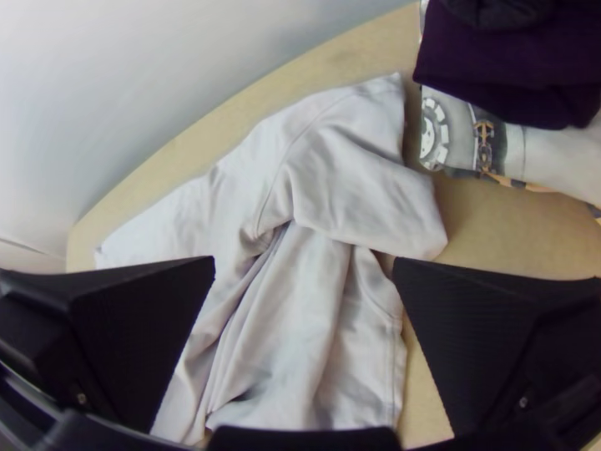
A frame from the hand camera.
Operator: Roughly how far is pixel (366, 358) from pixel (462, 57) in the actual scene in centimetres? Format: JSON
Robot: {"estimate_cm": 20.8}
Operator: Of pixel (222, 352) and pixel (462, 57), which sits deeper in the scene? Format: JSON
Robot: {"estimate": "pixel (222, 352)"}
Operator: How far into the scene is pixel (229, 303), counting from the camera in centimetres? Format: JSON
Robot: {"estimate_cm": 25.6}
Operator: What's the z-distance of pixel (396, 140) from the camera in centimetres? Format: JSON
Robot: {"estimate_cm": 20.6}
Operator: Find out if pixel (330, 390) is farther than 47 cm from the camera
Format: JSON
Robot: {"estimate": false}
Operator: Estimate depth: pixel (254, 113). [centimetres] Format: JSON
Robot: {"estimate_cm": 33.6}
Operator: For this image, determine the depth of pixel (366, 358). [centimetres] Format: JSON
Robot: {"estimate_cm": 19.7}
